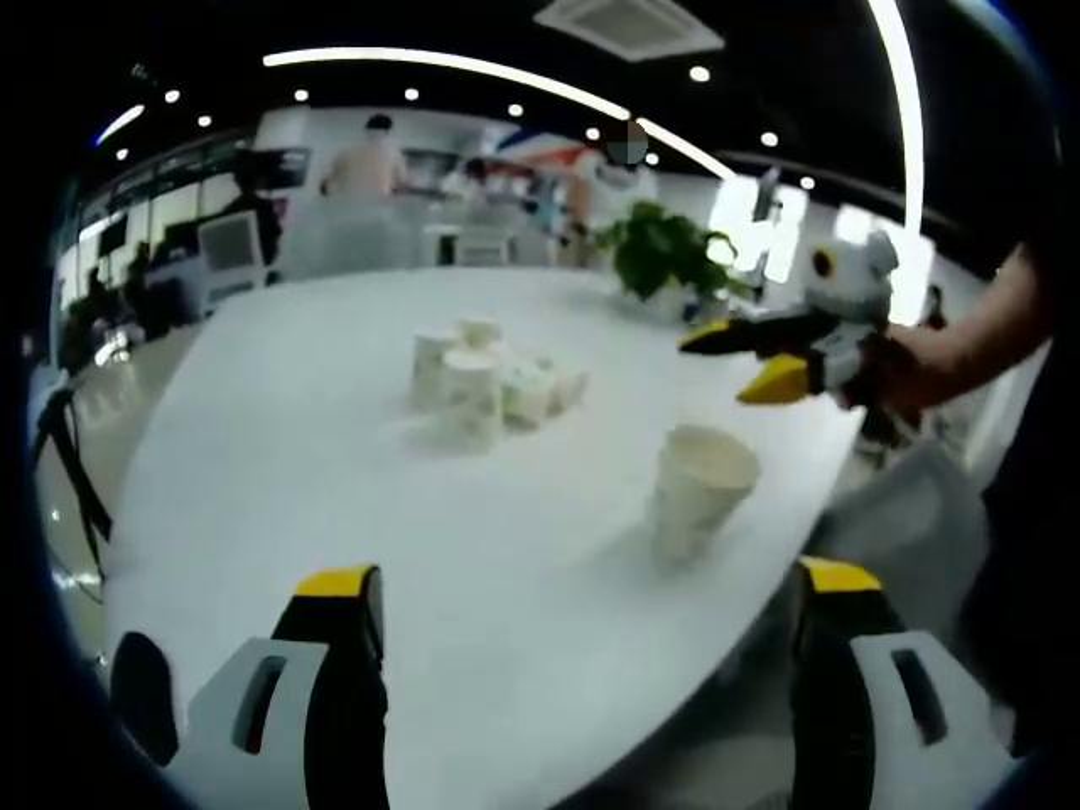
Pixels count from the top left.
<question>check: width of the paper cup at 469,414 < 0.02 m? (yes/no)</question>
<answer>no</answer>
<question>How long is the paper cup at 469,414, measured along its longest visible side? Use meters. Digits only.</question>
<answer>0.091</answer>
<question>Straight-line distance, the paper cup at 469,414 to the green plant at 662,248? Use meters. Digits only.</question>
<answer>0.629</answer>
<question>Guess how far the green plant at 662,248 is from the lens. Use meters. Digits only.</question>
<answer>0.729</answer>
<question>What is the depth value of the white cup at 711,471? Use meters. Digits only.</question>
<answer>0.224</answer>
<question>How far from the camera would you say the paper cup at 469,414 is? Use meters. Digits only.</question>
<answer>0.308</answer>
